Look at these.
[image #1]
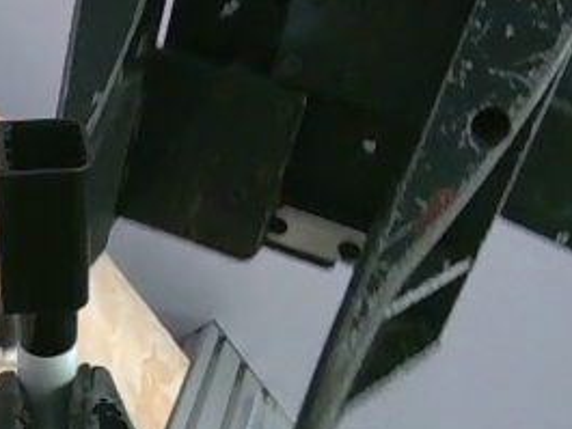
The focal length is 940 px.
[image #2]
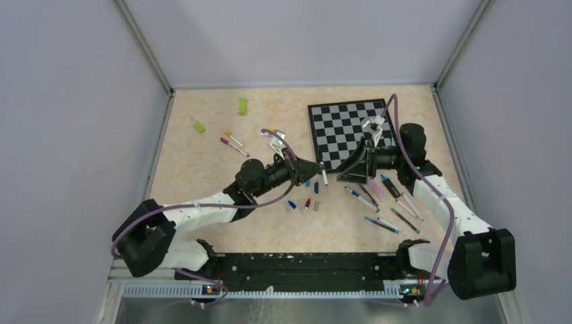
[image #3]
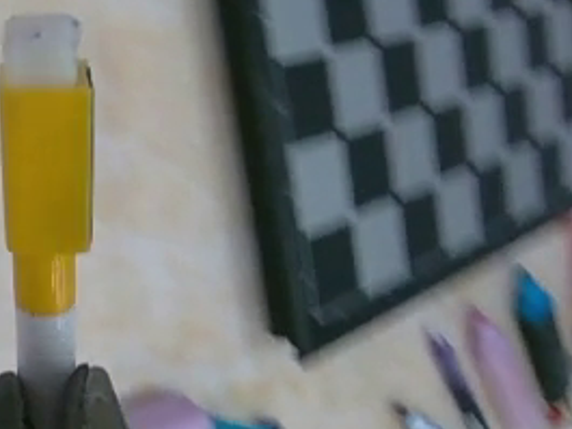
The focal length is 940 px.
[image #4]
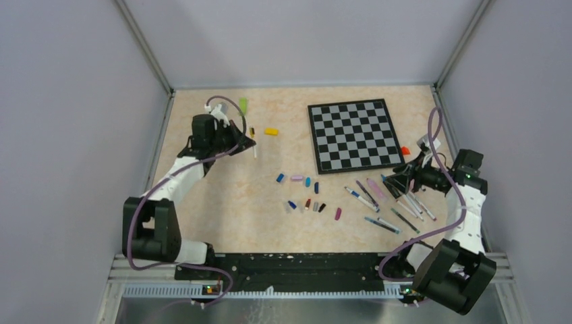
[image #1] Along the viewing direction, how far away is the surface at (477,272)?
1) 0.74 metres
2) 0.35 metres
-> 1)
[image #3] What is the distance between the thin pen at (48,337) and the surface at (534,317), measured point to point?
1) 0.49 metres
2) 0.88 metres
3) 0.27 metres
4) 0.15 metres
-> 1)
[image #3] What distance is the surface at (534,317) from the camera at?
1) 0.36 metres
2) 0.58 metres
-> 2)
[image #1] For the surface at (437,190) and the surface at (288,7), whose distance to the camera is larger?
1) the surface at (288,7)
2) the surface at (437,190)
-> 1)
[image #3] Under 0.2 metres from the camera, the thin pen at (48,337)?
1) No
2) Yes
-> 2)
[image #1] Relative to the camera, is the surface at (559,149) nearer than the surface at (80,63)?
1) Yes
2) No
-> 2)
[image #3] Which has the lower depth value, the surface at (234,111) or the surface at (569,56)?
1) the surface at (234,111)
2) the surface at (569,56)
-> 1)
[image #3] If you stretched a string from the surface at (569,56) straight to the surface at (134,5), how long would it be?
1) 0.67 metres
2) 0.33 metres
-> 2)
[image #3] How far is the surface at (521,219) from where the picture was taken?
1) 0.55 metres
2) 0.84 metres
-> 1)
